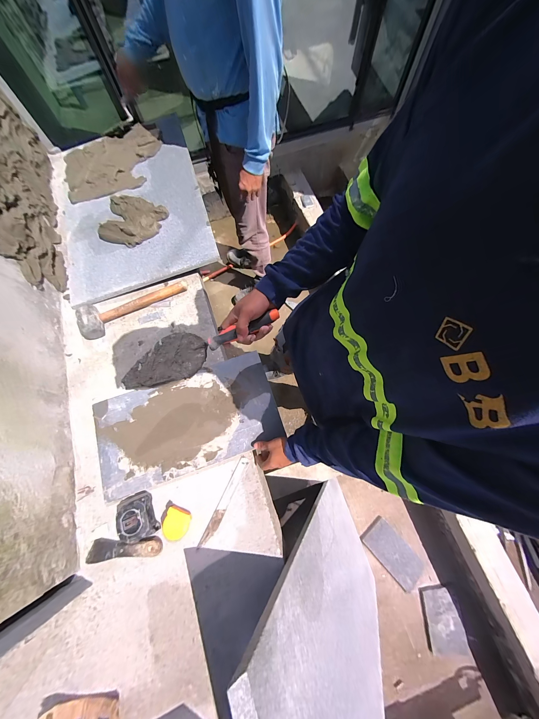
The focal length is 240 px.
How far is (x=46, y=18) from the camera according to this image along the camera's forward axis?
1.005 m

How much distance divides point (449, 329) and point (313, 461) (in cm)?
39.6

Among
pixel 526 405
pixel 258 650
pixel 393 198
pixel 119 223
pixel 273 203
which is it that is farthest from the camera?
pixel 273 203

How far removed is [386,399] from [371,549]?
119.3 cm

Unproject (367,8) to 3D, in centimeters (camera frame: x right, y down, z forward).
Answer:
(63.9, -229.1, 156.5)

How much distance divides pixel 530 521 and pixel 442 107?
31.9cm

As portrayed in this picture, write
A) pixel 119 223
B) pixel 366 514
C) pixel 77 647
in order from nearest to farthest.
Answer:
pixel 77 647, pixel 119 223, pixel 366 514

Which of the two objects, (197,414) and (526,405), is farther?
(197,414)

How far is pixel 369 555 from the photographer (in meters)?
1.083

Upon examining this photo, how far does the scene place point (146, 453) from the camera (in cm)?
60.7

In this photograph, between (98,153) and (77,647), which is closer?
(77,647)

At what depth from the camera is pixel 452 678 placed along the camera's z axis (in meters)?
0.937

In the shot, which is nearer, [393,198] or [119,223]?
[393,198]

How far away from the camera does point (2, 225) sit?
1.960 feet

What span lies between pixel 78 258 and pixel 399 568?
5.767ft

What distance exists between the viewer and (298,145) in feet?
4.843

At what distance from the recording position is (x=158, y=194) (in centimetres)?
80.6

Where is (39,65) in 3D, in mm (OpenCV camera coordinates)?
(-1042, -1329, 1084)

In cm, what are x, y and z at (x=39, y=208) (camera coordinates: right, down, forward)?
(-72.5, -47.5, 75.4)

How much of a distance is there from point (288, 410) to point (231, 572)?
2.738ft

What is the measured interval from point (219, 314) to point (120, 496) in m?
1.108

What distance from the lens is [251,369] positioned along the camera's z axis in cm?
67.1

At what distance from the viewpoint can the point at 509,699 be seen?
84.1 cm
